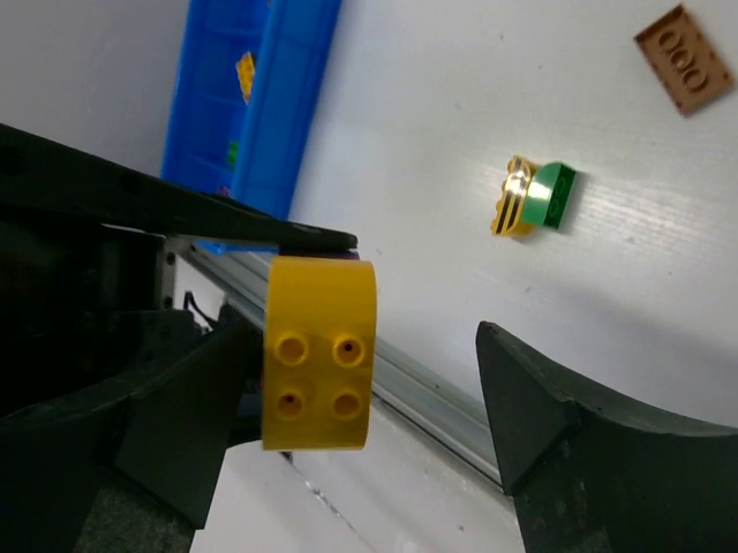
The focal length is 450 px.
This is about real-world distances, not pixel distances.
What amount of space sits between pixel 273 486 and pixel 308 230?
0.53 meters

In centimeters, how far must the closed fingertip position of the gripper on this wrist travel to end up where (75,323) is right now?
10.0

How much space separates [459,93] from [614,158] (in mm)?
151

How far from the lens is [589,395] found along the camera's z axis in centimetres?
8.5

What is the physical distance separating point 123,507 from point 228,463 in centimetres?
65.9

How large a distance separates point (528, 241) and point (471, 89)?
14.7cm

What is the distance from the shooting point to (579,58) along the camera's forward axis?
1.112 ft

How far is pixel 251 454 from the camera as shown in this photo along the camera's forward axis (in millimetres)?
626

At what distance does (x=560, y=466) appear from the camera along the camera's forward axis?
0.266ft

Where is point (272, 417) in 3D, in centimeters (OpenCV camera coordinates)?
(-3.1, 4.2, 13.1)

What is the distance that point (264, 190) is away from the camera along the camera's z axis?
1.738 feet

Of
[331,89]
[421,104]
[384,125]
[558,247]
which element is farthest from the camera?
[331,89]

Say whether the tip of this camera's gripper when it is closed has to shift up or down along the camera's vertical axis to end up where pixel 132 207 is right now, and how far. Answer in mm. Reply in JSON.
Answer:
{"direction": "up", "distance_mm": 40}

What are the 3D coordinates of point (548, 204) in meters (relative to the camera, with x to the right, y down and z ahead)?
(0.122, -0.050, 0.325)

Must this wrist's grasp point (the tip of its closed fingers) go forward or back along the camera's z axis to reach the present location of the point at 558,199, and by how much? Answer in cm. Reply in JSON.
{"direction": "forward", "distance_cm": 18.6}

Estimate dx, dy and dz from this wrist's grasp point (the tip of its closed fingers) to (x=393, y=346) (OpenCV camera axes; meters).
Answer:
(0.021, 0.055, 0.311)

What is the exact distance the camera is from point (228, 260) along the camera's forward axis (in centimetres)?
67.6

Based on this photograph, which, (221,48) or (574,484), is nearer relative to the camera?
(574,484)

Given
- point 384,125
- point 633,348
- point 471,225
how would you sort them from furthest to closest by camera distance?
point 384,125
point 471,225
point 633,348

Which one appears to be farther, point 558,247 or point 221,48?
point 221,48

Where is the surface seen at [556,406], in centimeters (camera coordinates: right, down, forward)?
(3.2, 2.4, 8.1)

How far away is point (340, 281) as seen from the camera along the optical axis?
0.441 ft

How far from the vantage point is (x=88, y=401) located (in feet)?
0.27

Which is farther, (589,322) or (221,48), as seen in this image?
(221,48)

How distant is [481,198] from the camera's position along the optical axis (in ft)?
1.29

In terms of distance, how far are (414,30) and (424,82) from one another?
5.6 centimetres

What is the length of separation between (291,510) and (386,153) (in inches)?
17.81
